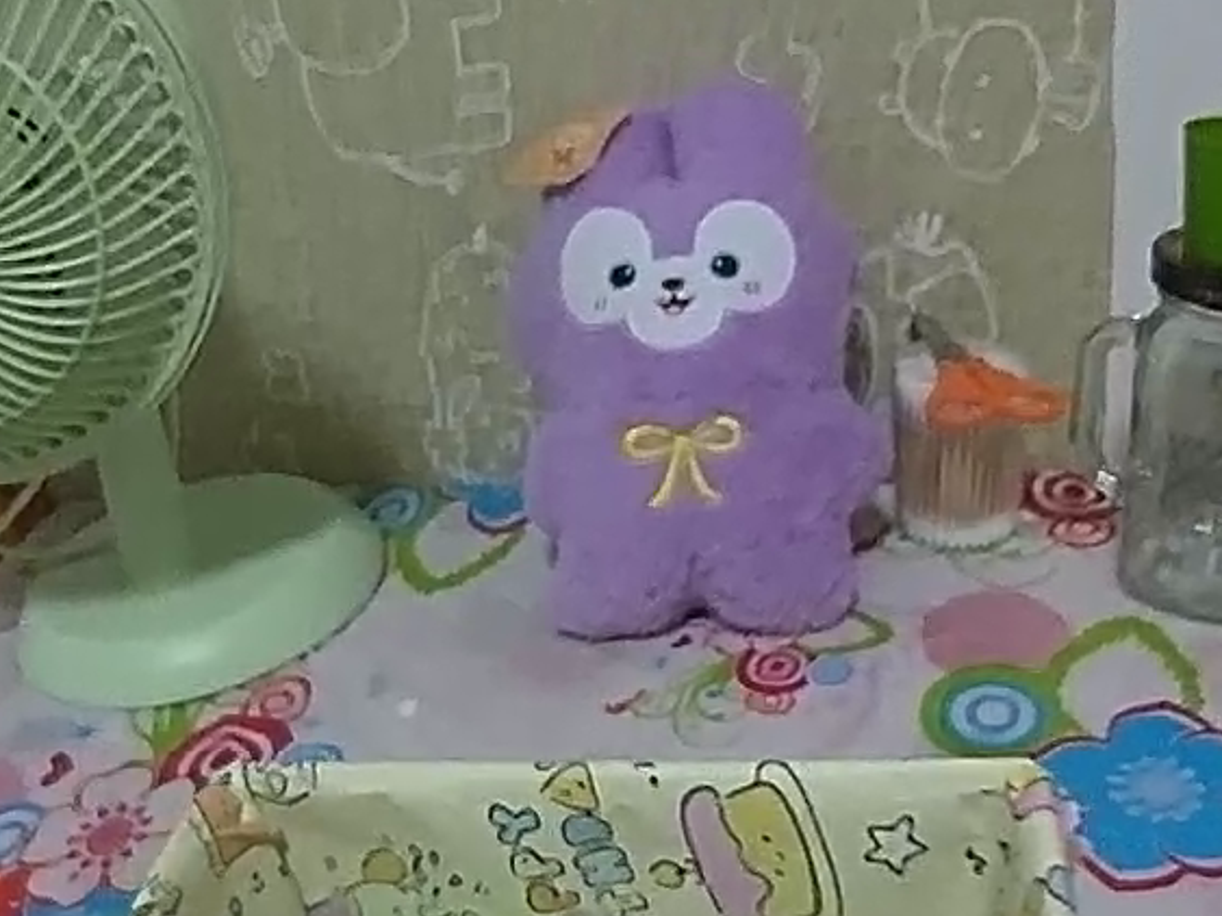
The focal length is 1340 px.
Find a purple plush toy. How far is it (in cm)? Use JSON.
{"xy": [708, 450], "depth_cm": 48.8}
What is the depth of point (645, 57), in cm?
54.3
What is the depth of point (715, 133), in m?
0.525
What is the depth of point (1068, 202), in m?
0.565
